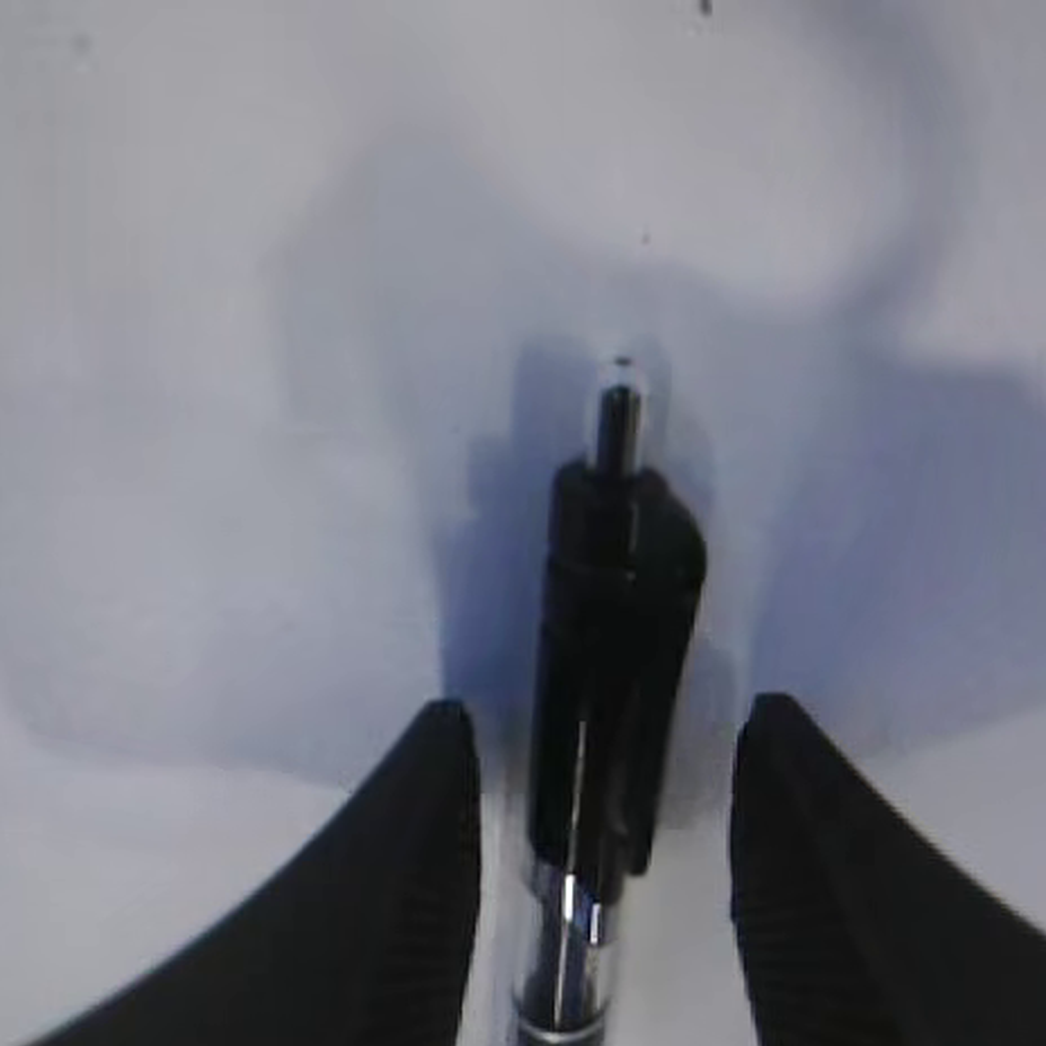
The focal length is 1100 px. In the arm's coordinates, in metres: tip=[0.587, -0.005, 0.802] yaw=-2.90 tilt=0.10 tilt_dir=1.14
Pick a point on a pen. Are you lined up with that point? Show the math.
Pen: at (627, 546)
Spot straight below the gripper: (597, 729)
Error right in the image ≈ 0.003 m
Error up in the image ≈ 0.026 m
Image right, in the arm's axes = (cos(yaw), sin(yaw)) = (cos(-2.90), sin(-2.90)) = (-0.971, -0.239)
Image up, in the arm's axes = (-sin(yaw), cos(yaw)) = (0.239, -0.971)
Move = error right · image right + error up · image up = 0.003 · (-0.971, -0.239) + 0.026 · (0.239, -0.971) = (0.003, -0.026) m
New position = tip + move = (0.587, -0.005) + (0.003, -0.026) = (0.590, -0.031) m
Length of the move = √(0.003² + (-0.026)²) = 0.026 m
Lined up (within 0.02 m)? 0.026 ≥ 0.02, so no
